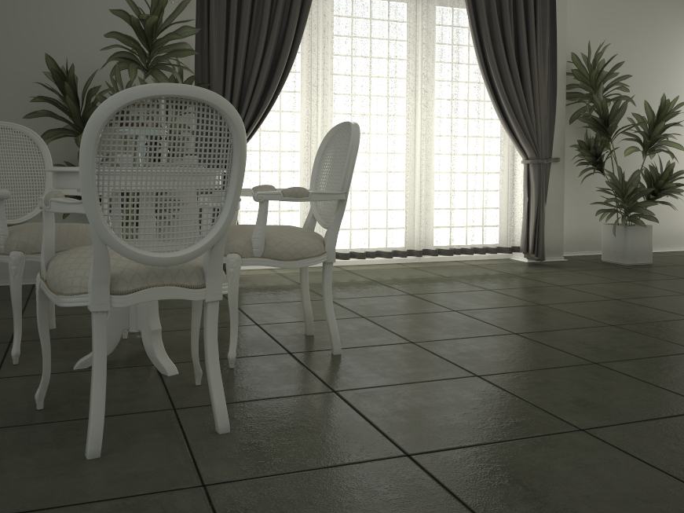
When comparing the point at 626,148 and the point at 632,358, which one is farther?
the point at 626,148

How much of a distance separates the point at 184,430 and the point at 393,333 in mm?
1550

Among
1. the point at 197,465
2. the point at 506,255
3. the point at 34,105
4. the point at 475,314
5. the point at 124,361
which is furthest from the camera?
the point at 506,255

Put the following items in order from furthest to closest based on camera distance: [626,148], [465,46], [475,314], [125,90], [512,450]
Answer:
[626,148], [465,46], [475,314], [512,450], [125,90]

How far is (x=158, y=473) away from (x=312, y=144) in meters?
4.00

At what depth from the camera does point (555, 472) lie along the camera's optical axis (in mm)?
1962

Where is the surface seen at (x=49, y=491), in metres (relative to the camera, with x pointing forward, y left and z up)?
(1.81, 0.74, -0.59)

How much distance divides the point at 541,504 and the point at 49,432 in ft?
4.81

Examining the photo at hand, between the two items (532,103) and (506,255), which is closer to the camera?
(532,103)

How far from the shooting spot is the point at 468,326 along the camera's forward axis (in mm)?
3762

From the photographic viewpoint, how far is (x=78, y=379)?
275cm

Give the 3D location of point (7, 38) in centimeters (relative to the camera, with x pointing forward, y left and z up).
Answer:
(476, 237, 154)

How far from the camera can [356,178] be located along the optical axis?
5.79 m

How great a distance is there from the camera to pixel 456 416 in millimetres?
2386

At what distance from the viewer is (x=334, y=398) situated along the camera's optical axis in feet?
8.39

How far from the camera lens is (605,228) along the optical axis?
6529 mm

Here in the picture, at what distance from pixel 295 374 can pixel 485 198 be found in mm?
3753

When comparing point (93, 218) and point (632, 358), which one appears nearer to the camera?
point (93, 218)

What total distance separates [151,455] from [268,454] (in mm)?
335

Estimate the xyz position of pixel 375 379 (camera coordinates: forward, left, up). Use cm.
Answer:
(280, -13, -48)

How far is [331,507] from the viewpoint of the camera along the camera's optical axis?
1752mm

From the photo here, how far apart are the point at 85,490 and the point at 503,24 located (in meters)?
5.25

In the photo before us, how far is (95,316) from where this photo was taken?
200 cm
